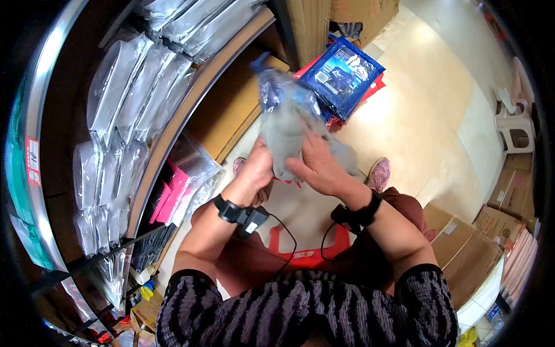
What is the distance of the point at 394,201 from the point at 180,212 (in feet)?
2.719

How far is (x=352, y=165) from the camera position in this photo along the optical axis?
41.4cm

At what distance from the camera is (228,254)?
45.4 centimetres

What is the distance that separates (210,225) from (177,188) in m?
0.388

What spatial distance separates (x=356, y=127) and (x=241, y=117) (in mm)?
538

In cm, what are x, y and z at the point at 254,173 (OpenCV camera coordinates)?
(-3.5, -0.8, 30.5)

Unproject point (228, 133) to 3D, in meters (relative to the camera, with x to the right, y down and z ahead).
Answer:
(-0.219, -0.207, 0.788)

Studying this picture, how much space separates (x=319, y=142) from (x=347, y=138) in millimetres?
517

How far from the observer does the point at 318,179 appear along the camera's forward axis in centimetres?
28.4

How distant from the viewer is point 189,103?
35.2 cm

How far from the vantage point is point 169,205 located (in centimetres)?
64.0

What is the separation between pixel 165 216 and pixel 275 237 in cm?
51.3

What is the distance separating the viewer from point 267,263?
1.515 feet

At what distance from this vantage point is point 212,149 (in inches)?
30.98

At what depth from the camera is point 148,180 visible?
41.7 cm

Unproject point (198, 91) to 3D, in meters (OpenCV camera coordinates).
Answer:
(-0.178, -0.200, 0.347)

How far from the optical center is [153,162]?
39.3cm

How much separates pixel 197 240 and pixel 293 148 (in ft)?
0.794
